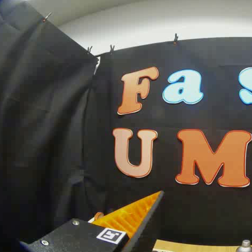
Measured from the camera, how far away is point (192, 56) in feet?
2.94

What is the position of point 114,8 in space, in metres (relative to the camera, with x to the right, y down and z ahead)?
(-0.443, -1.875, 2.040)

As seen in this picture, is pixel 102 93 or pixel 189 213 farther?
pixel 102 93

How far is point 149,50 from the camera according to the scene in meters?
1.09

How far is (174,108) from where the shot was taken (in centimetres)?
87.8

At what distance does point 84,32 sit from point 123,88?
5.768 ft

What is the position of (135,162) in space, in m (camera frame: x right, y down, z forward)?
(0.042, 0.227, 0.961)

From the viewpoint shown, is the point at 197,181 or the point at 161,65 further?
the point at 161,65

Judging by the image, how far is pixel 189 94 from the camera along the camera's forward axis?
84.7 centimetres

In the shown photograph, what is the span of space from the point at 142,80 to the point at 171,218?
0.92 meters

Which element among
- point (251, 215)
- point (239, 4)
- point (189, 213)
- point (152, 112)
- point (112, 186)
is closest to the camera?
point (251, 215)

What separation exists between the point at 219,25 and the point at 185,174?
150.3 centimetres

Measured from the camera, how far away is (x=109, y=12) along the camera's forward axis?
206.4 centimetres

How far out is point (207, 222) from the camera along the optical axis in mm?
677

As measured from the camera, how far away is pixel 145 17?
1.66 meters

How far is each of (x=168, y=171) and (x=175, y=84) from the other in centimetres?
52.9

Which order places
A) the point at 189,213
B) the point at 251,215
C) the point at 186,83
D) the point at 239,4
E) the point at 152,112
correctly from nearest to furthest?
the point at 251,215
the point at 189,213
the point at 186,83
the point at 152,112
the point at 239,4

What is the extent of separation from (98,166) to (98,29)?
6.376 feet

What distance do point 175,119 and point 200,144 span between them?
20.0 cm

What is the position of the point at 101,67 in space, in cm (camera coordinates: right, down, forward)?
(-22.7, -49.5, 130.3)

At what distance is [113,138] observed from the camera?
1078 millimetres

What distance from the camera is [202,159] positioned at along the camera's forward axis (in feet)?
2.44
